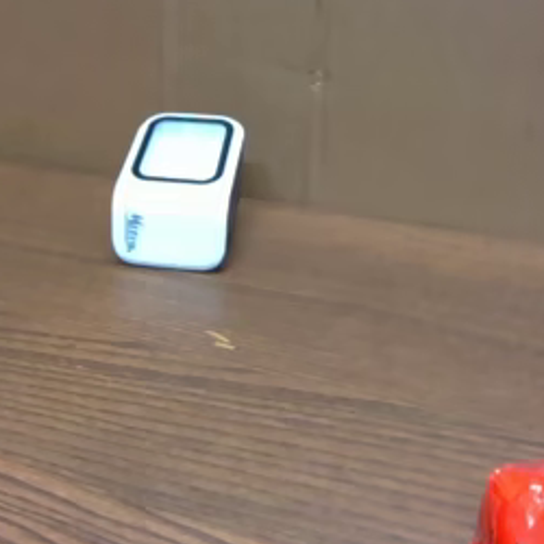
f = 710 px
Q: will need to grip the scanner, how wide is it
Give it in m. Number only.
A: 0.094
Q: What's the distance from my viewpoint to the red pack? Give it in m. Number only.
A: 0.249
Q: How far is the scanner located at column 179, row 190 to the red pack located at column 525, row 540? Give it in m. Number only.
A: 0.344
